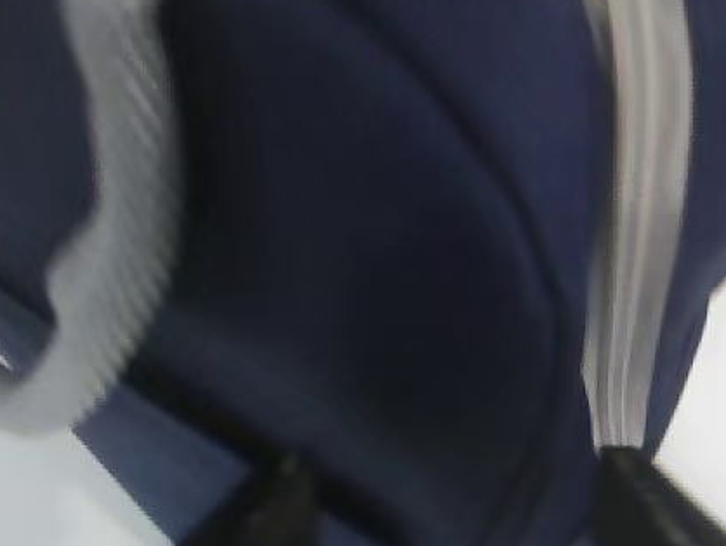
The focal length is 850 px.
Q: Which has the lower depth value, the point at (634,470) or the point at (704,339)?
A: the point at (634,470)
Q: distance from camera to the point at (112,496)? Use m. Round it.
A: 0.28 metres
Q: depth of the point at (707,428)
Use m. Round it.
A: 0.30 metres
Q: how far is it the point at (707,428) to the point at (112,496)
Use m. Round it.
A: 0.21 metres
Q: I need the actual distance from the point at (634,470) to the point at (704,339), not the on-screen one. Use m. Round it.
A: 0.23 metres
